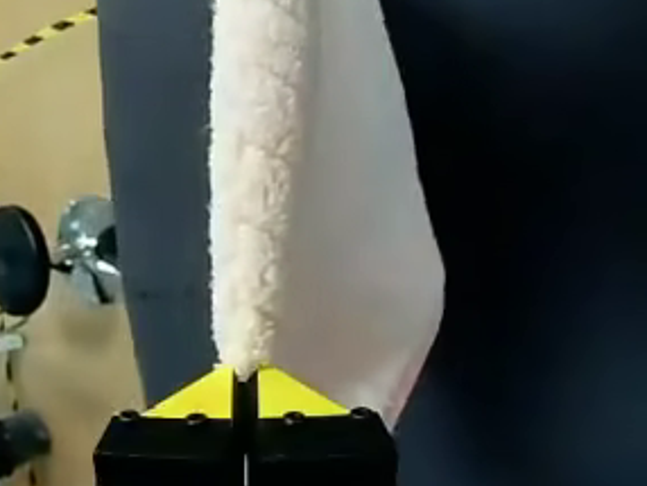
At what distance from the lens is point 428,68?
357 mm

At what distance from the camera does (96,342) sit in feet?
4.808

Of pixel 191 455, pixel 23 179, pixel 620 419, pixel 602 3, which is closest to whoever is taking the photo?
pixel 191 455

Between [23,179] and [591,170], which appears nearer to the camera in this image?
[591,170]

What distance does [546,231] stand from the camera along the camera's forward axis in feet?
1.129

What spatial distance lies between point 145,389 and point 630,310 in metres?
0.465

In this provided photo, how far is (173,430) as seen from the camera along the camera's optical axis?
8.0 cm

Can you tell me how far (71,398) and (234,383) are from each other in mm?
1773

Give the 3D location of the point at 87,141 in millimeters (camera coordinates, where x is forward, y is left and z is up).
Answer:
(1394, 762, 322)

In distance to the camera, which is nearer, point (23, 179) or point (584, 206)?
point (584, 206)

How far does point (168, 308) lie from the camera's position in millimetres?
452

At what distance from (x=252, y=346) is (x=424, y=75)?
0.306 m

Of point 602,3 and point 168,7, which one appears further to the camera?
point 168,7

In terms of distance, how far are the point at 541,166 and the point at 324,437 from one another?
322 millimetres

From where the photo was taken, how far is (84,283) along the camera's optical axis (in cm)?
144.0

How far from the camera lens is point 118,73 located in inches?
17.63

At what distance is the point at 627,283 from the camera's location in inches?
12.86

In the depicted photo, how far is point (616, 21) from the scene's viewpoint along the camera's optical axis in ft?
1.001

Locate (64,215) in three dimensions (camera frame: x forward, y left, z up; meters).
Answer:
(1.425, 0.853, 0.075)

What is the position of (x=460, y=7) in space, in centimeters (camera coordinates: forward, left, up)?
(34.3, -11.7, 18.3)

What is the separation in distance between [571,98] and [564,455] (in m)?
0.292

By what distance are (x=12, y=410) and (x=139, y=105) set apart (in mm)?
1892

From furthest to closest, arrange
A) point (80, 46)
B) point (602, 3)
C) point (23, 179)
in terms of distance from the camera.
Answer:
point (23, 179) > point (80, 46) > point (602, 3)
